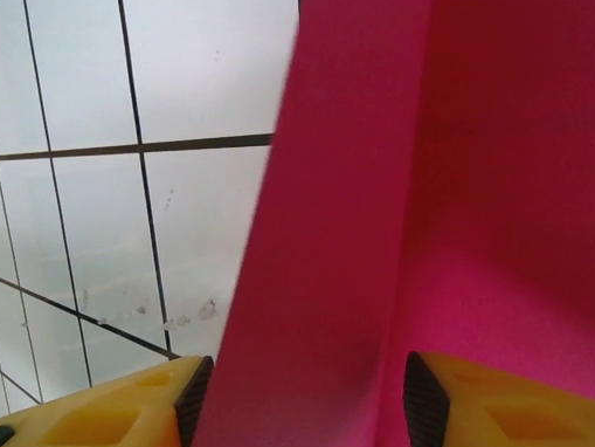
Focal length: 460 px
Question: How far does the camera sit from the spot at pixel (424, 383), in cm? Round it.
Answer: 9 centimeters

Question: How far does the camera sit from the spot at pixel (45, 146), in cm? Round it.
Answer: 28 centimeters

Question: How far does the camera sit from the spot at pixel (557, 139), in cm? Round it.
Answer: 10 centimeters

